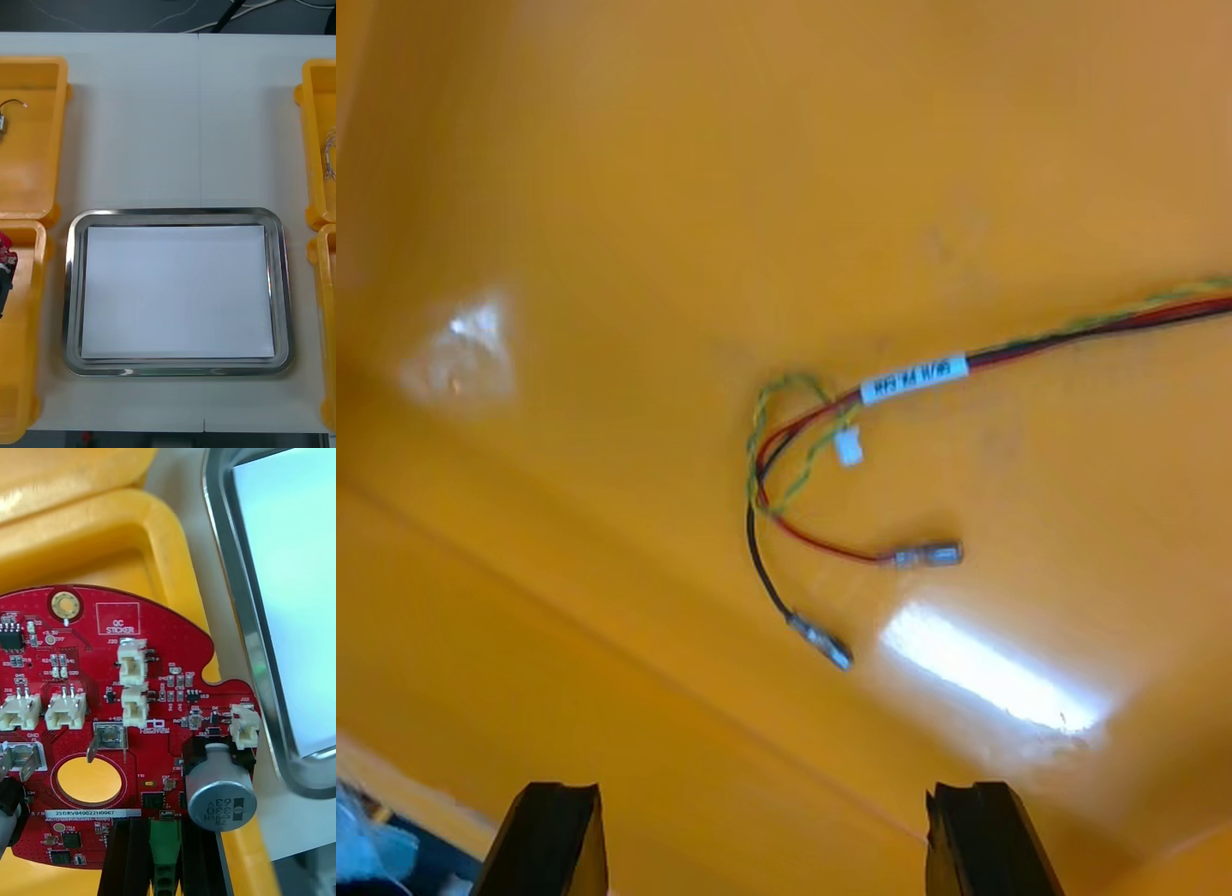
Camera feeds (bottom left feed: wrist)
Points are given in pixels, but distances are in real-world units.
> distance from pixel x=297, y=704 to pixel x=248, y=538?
124 mm
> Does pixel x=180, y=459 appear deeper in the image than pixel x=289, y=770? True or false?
false
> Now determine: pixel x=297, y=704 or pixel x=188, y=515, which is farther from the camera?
pixel x=297, y=704
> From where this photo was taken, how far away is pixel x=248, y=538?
216 mm
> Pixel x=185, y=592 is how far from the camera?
159 mm
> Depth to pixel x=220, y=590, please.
224 mm
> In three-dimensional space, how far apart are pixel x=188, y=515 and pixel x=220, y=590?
51 mm
